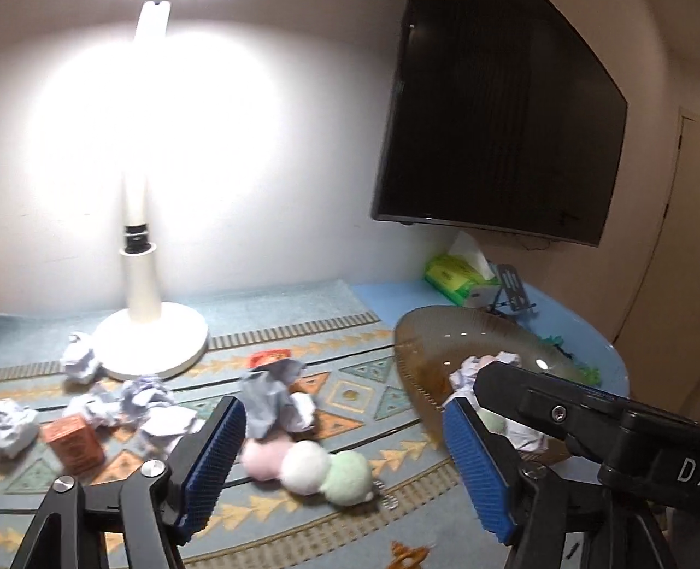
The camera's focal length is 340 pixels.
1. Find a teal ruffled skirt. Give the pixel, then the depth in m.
I don't see any teal ruffled skirt in this image.
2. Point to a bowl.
[422, 342]
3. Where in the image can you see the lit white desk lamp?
[149, 326]
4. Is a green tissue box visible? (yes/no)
Yes.
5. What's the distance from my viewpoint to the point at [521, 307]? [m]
The point at [521, 307] sits about 0.547 meters away.
